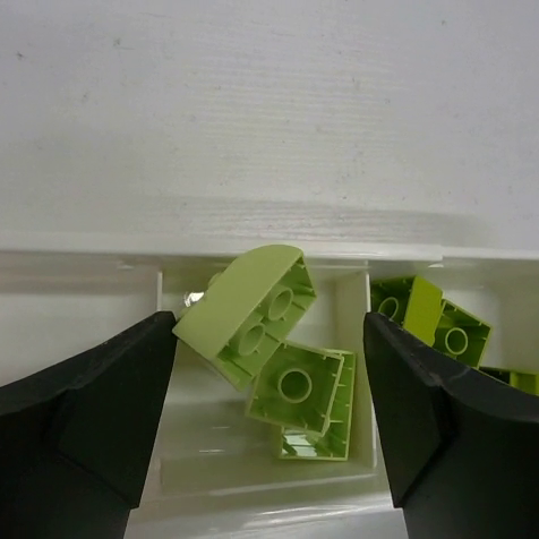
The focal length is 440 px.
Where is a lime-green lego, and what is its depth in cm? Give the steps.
Position in the image: (250, 306)
Opposite edges: (207, 358), (301, 252)
Size in pixels = √((301 − 207)² + (358 − 252)²) = 142 px
Physical size ≈ 4.3 cm
Depth = focal length × physical size ÷ size in pixels = 440 × 4.3 ÷ 142 = 13.3 cm
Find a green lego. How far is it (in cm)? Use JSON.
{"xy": [293, 443], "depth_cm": 18.6}
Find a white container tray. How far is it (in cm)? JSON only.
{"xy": [19, 301], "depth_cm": 18.9}
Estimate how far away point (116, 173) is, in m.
0.210
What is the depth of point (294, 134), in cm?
23.7
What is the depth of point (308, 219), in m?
0.233
